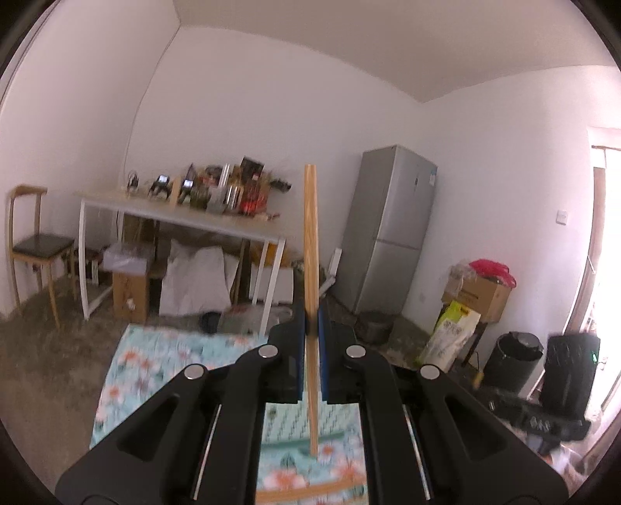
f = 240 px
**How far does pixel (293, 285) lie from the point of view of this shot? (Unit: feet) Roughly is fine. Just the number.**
7

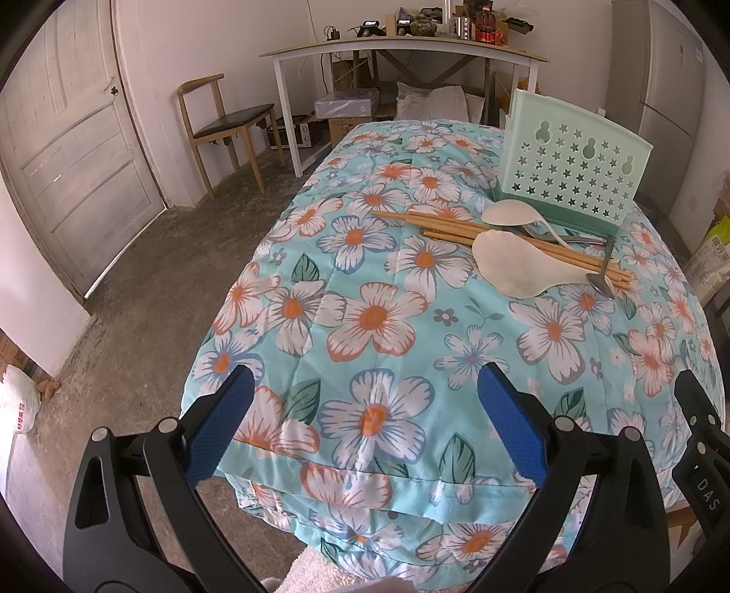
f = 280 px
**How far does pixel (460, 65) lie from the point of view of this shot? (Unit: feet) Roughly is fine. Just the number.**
4

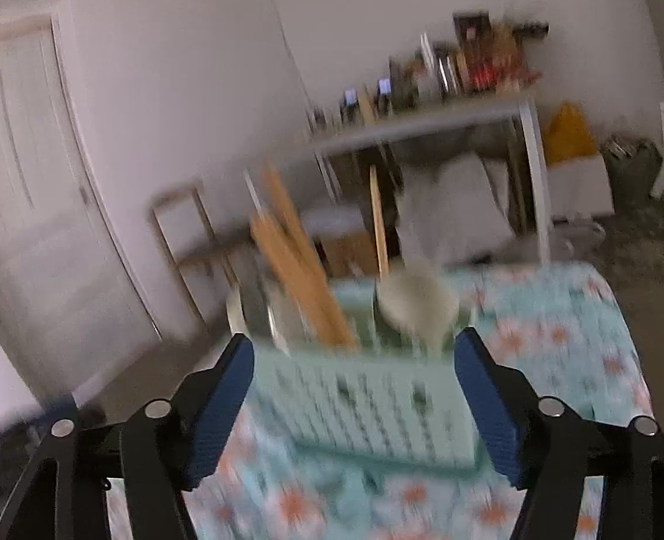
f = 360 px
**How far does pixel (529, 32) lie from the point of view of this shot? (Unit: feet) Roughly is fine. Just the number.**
4

